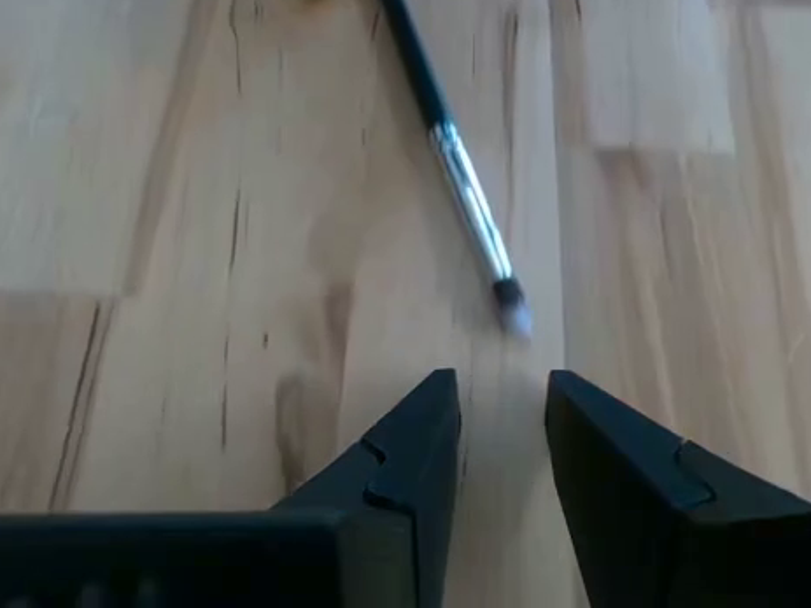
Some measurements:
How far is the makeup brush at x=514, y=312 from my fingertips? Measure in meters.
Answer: 0.015
